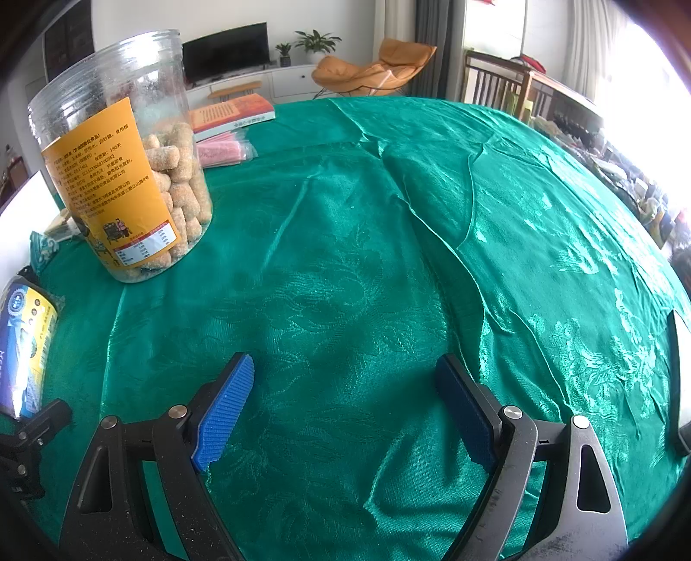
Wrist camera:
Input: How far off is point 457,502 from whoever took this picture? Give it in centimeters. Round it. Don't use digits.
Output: Eight centimetres.
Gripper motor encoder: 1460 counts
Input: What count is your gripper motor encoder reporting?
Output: 1460 counts
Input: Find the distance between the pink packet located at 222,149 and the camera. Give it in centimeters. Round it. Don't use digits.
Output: Twenty-three centimetres.
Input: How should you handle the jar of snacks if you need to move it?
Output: Grip it firmly around its sides and keep it upright so that nothing spills.
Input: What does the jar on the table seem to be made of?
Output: Clear plastic
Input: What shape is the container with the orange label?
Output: It is shaped like an upright cylinder.
